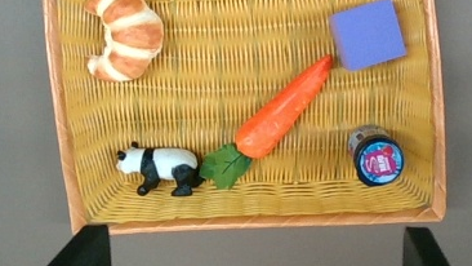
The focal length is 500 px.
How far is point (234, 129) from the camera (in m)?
0.58
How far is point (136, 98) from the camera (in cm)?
57.3
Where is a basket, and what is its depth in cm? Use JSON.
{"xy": [245, 17], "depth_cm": 56.8}
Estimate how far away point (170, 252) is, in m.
0.59
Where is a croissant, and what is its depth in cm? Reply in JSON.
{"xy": [133, 29], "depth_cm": 51.9}
